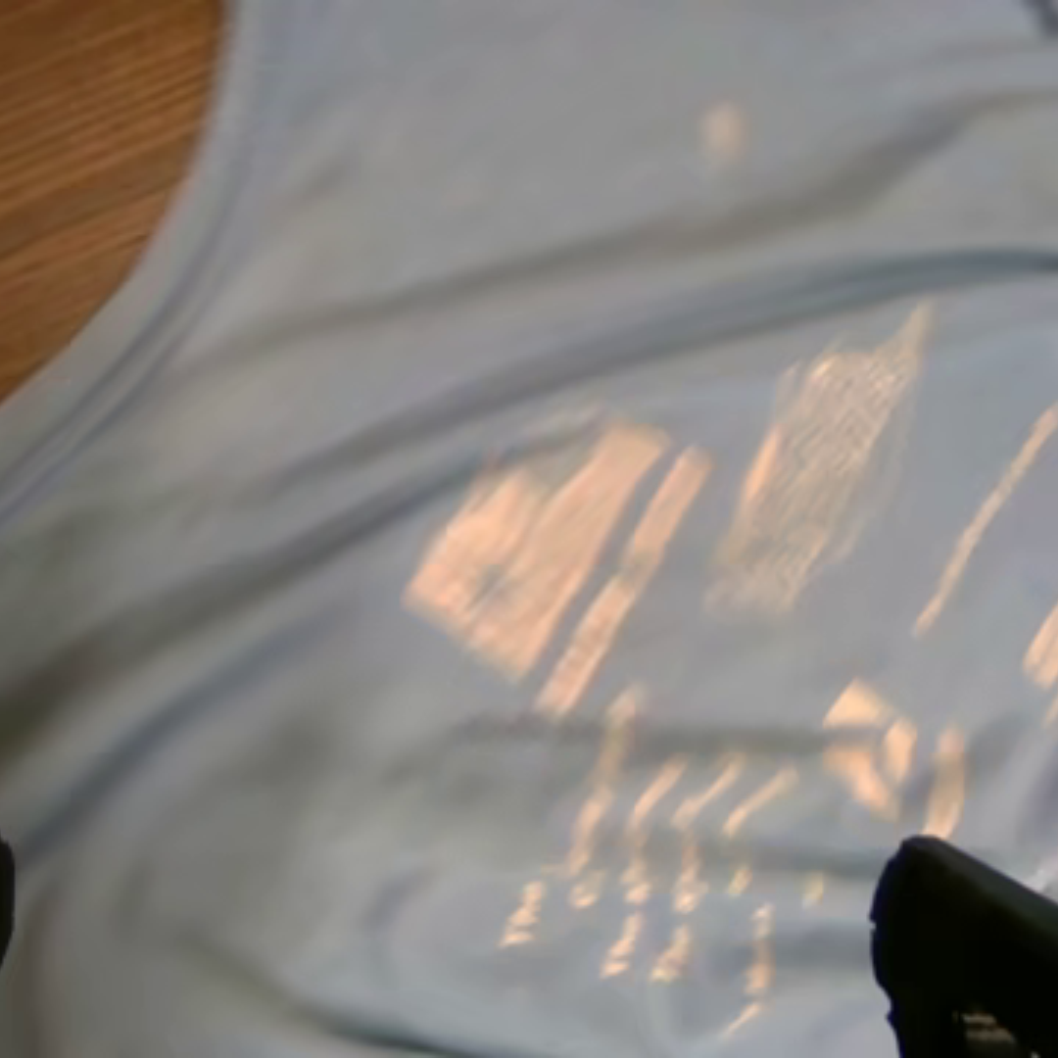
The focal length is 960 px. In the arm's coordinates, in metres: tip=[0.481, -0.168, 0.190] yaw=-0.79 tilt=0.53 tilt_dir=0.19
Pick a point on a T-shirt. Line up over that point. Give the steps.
T-shirt: at (633, 515)
Where the gripper would land: (238, 629)
Error right in the image ~ 0.130 m
Error up in the image ~ 0.035 m
Image right, in the arm's axes = (cos(yaw), sin(yaw)) = (cos(-0.79), sin(-0.79)) = (0.704, -0.710)
Image up, in the arm's axes = (-sin(yaw), cos(yaw)) = (0.710, 0.704)
Move = error right * image right + error up * image up = 0.130 * (0.704, -0.710) + 0.035 * (0.710, 0.704) = (0.116, -0.068) m
New position = tip + move = (0.481, -0.168) + (0.116, -0.068) = (0.597, -0.236) m
Distance to move = sqrt(0.116**2 + (-0.068)**2) = 0.134 m
Lined up before the move (within 0.02 m)? 0.134 >= 0.02, so no
